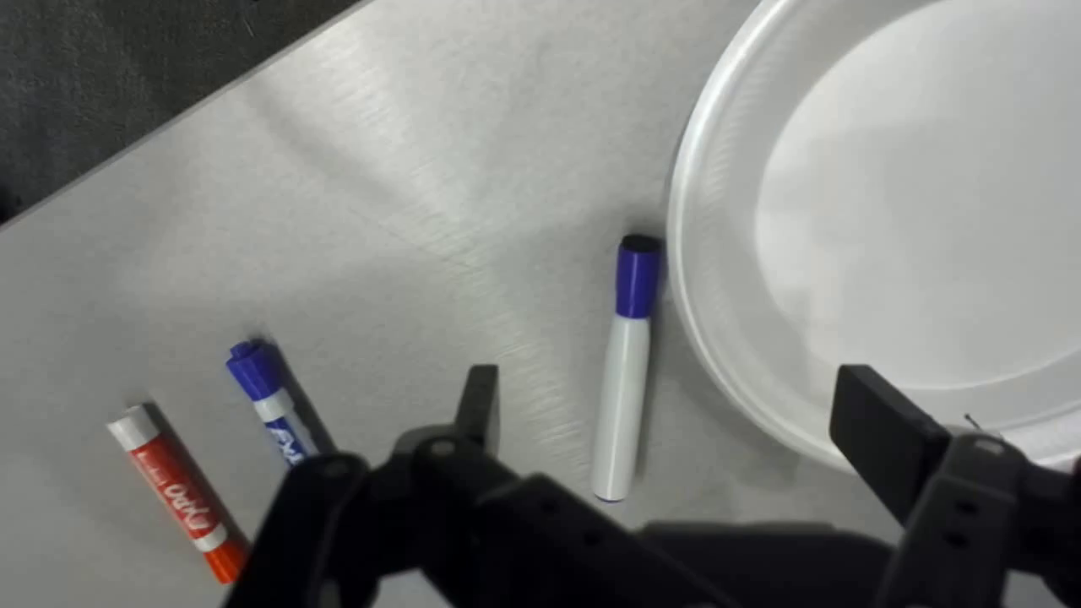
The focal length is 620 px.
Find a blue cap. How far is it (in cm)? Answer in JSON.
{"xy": [638, 282], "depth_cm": 25.3}
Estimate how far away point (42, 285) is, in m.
0.32
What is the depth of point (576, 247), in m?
0.27
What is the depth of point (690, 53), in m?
0.23
